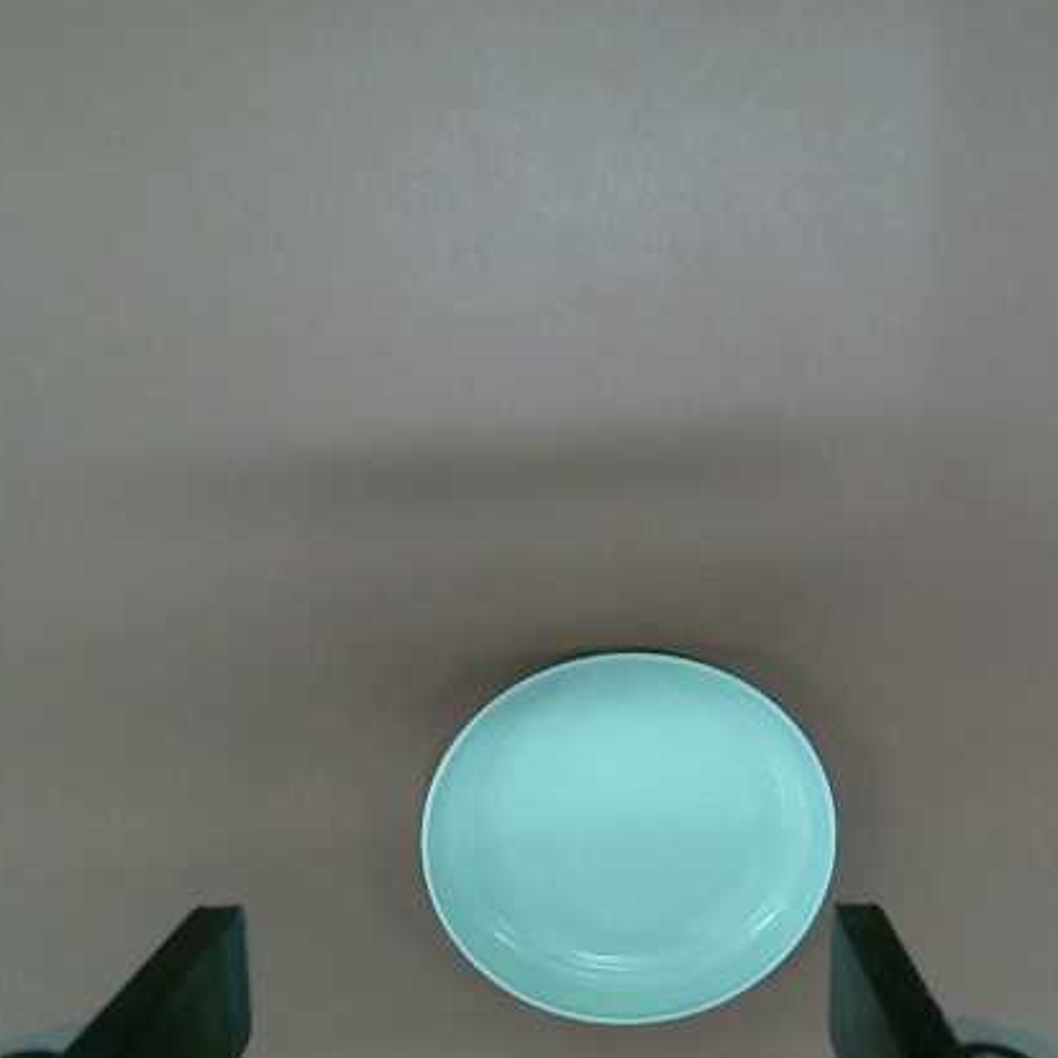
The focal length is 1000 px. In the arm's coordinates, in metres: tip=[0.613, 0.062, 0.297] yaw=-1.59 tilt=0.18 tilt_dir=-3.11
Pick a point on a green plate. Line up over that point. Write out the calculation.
Green plate: at (628, 836)
Where the gripper would land: (574, 509)
Offset right in the image ≈ 0.022 m
Offset up in the image ≈ -0.164 m
Image right, in the arm's axes = (cos(yaw), sin(yaw)) = (cos(-1.59), sin(-1.59)) = (-0.019, -1.000)
Image up, in the arm's axes = (-sin(yaw), cos(yaw)) = (1.000, -0.019)
Move = offset right * image right + offset up * image up = 0.022 * (-0.019, -1.000) + (-0.164) * (1.000, -0.019) = (-0.164, -0.019) m
New position = tip + move = (0.613, 0.062) + (-0.164, -0.019) = (0.449, 0.043) m
Distance to move = sqrt((-0.164)^2 + (-0.019)^2) = 0.165 m
Lined up to begin with (within 0.02 m)? 0.165 >= 0.02, so no
